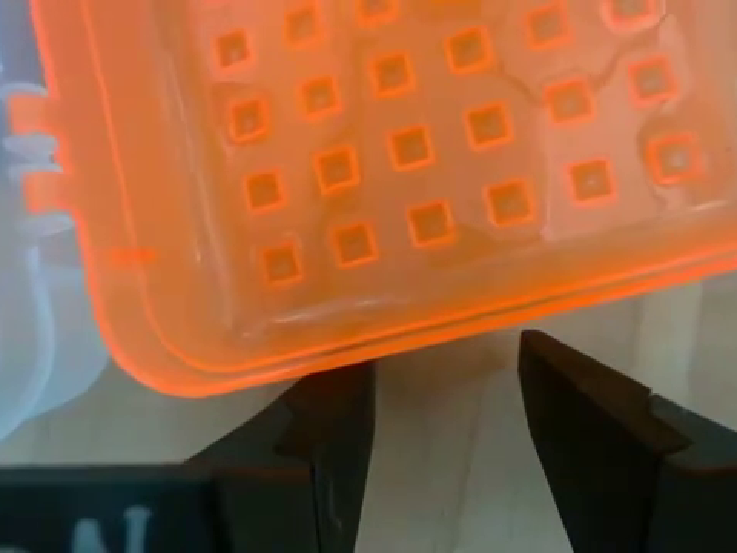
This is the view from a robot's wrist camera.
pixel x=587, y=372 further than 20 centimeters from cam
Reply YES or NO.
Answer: NO
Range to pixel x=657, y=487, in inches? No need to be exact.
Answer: About 2 inches from the camera.
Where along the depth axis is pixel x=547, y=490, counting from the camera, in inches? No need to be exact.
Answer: About 4 inches from the camera.
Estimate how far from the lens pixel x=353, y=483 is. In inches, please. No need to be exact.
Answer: I'd say 3 inches.
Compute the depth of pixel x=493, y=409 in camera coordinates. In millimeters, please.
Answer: Approximately 109 millimeters.
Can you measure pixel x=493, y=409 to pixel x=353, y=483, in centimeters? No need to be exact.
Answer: About 4 centimeters, straight-line.
